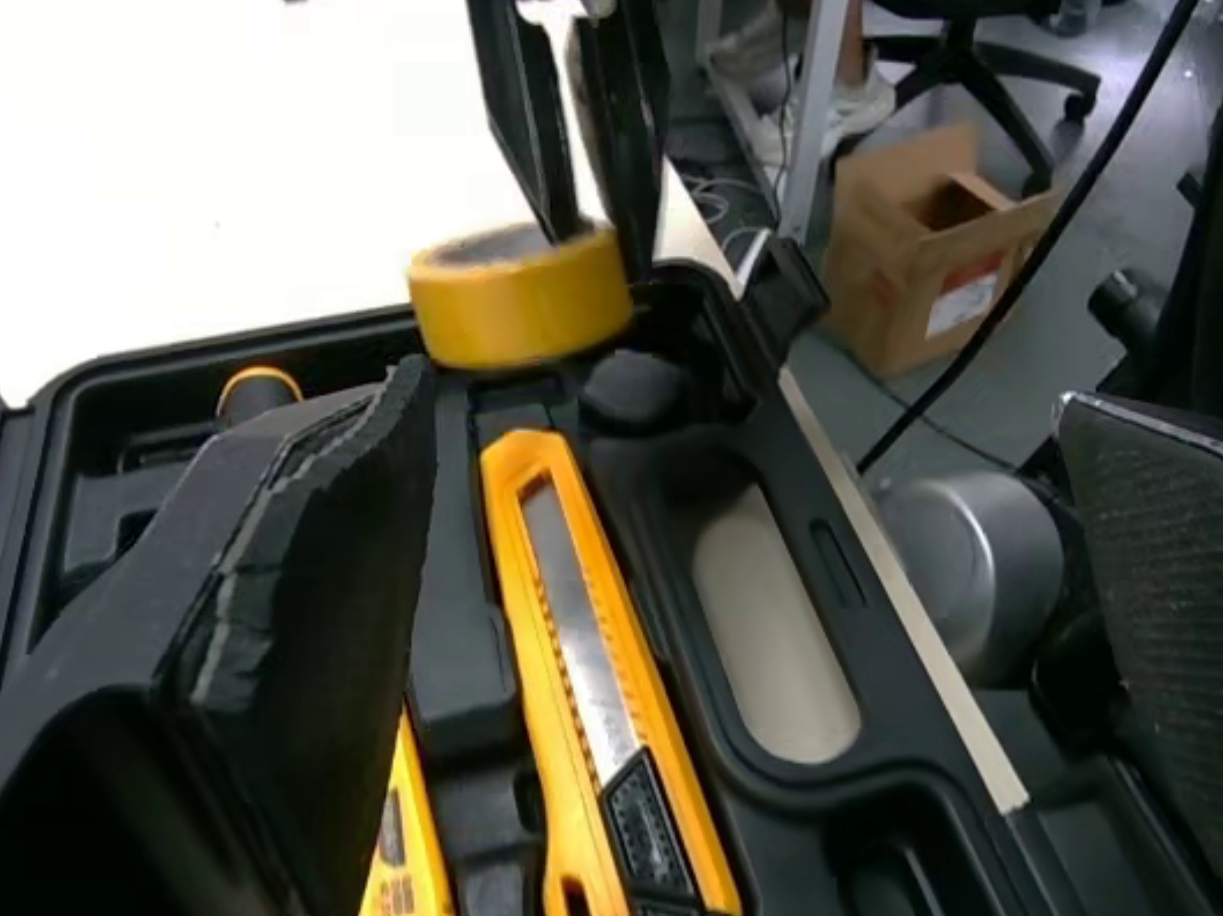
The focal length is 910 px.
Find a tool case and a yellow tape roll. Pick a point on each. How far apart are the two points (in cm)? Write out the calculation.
Tool case: at (877, 857), depth ≈ 18.4 cm
Yellow tape roll: at (500, 297), depth ≈ 19.5 cm
Difference in the image plane ≈ 14.0 cm
Depth difference = 19.5 - 18.4 = 1.1 cm
Distance = sqrt(difference in the image plane^2 + depth difference^2) = sqrt(14.0^2 + 1.1^2) = 14.0 cm
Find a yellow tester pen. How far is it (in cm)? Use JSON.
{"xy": [639, 884], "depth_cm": 16.8}
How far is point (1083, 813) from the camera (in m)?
0.168
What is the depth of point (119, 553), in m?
0.211
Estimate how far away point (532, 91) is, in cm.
19.9
